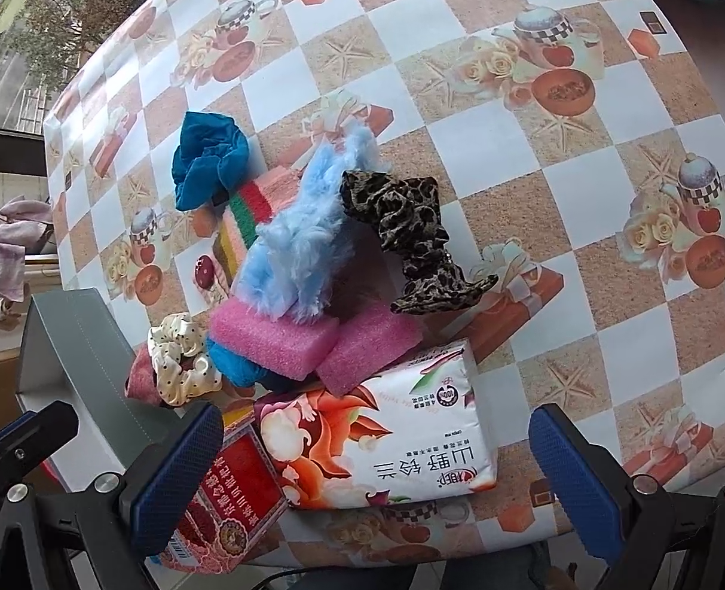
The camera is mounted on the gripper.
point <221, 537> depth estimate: 18cm
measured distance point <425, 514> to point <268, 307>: 22cm
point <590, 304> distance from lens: 23cm
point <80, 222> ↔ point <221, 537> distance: 43cm
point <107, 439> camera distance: 25cm
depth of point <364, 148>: 22cm
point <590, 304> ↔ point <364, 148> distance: 19cm
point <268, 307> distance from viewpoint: 20cm
